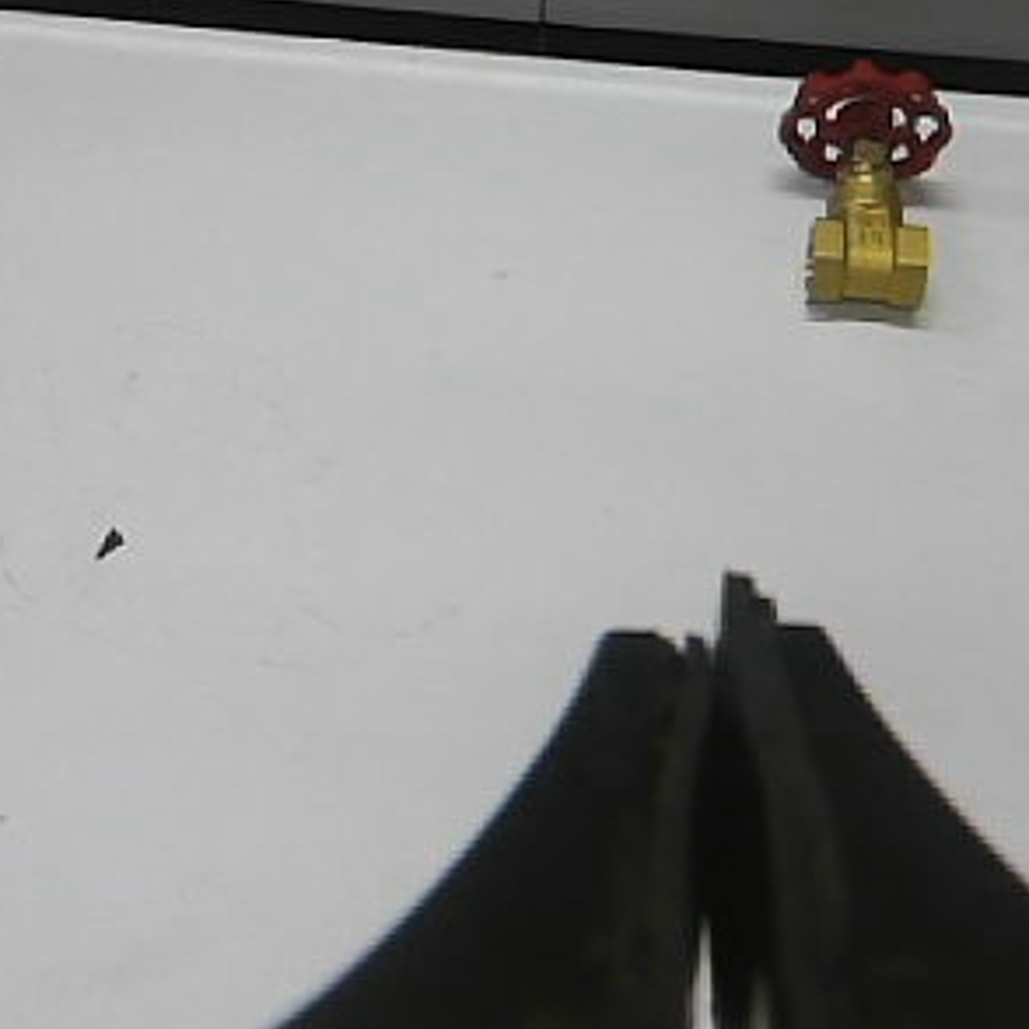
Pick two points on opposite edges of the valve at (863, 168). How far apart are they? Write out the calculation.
True size ≈ 7.4 cm
Opposite edges: (858, 297), (869, 59)
Apparent size = √((869 - 858)² + (297 - 59)²) = 238 px
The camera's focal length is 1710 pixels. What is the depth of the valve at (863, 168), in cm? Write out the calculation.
Depth = focal length · true size / apparent size = 1710 · 7.4 / 238 = 53.2 cm
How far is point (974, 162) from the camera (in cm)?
56.5
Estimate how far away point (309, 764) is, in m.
0.38
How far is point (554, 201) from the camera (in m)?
0.53
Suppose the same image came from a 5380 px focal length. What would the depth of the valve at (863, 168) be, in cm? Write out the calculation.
Depth = focal length · true size / apparent size = 5380 · 7.4 / 238 = 167.3 cm
